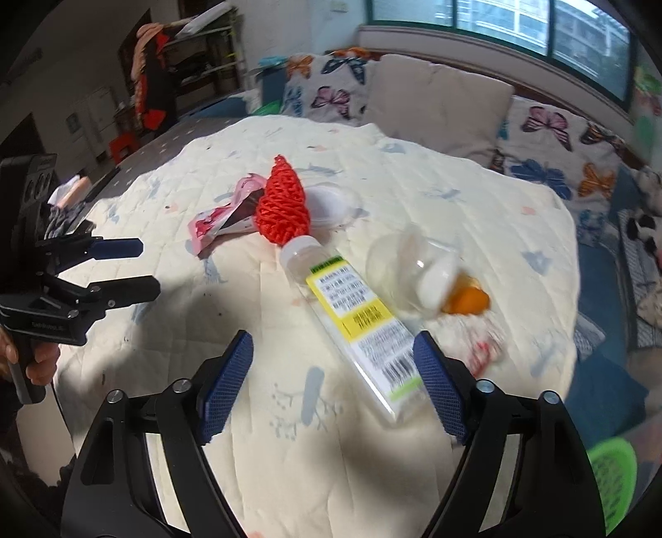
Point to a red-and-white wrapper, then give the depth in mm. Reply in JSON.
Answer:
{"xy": [484, 344], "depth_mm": 138}

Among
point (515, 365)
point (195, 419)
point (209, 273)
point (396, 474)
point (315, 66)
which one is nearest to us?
point (195, 419)

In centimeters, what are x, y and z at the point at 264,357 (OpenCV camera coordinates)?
(-5.6, 7.3, 19.2)

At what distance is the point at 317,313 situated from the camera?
0.707 feet

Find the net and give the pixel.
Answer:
[284, 211]

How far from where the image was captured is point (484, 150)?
0.77 meters

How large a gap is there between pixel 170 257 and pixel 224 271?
9.4 centimetres

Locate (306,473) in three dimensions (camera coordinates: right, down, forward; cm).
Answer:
(-1.8, 14.2, 13.3)

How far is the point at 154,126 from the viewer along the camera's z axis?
1.13 metres

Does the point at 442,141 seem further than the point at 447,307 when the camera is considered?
Yes

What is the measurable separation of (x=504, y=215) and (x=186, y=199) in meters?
0.48

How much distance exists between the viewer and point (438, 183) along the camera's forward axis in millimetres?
331

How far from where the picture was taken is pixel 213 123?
649 millimetres

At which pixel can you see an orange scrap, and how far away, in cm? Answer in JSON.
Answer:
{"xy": [468, 300], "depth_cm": 18.5}

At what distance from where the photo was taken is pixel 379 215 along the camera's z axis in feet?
0.95

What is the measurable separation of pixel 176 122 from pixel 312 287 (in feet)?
5.57

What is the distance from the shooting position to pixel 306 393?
6.77 inches

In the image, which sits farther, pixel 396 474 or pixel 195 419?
pixel 396 474

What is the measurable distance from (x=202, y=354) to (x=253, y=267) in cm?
10.1

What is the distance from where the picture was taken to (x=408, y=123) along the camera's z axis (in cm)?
87.8
